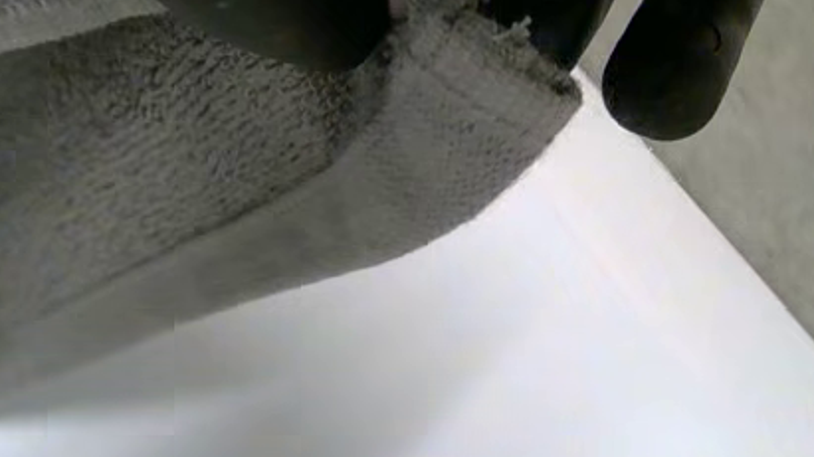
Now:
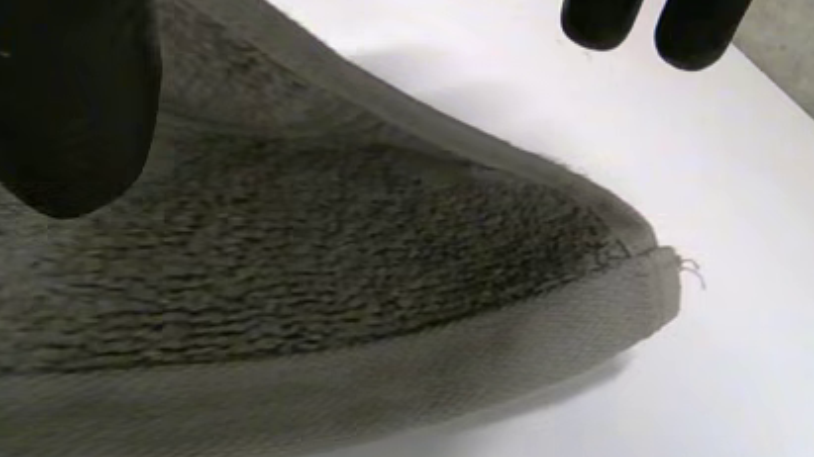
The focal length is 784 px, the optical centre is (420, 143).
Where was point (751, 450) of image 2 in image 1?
[548, 445]
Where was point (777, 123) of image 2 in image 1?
[641, 192]
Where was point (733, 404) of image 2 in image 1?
[543, 415]
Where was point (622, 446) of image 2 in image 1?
[456, 442]
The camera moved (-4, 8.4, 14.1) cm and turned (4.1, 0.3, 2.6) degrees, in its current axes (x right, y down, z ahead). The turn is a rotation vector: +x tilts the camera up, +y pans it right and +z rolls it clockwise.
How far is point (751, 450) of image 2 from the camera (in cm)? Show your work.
Match in image 1: (548, 445)
Lens distortion: small
With the camera's turn undone = (548, 445) rotated by (-4.1, -0.3, -2.6) degrees = (563, 505)
Parallax in x = 563 - 751 = -188 px
Pixels from centre = 563 - 420 = 143 px
Depth = (focal length × move right - pixels from centre × move ahead) / parallax = (784 × (-4) - 143 × 14.1) / (-188) = (-3136 - 2016.3) / (-188) = -5152.3 / (-188) = 27.4 cm
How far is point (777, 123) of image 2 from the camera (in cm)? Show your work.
Match in image 1: (641, 192)
Lens distortion: small
With the camera's turn undone = (641, 192) rotated by (-4.1, -0.3, -2.6) degrees = (641, 238)
Parallax in x = 641 - 777 = -136 px
Pixels from centre = 641 - 420 = 221 px
Depth = (focal length × move right - pixels from centre × move ahead) / parallax = (784 × (-4) - 221 × 14.1) / (-136) = (-3136 - 3116.1) / (-136) = -6252.1 / (-136) = 46.0 cm
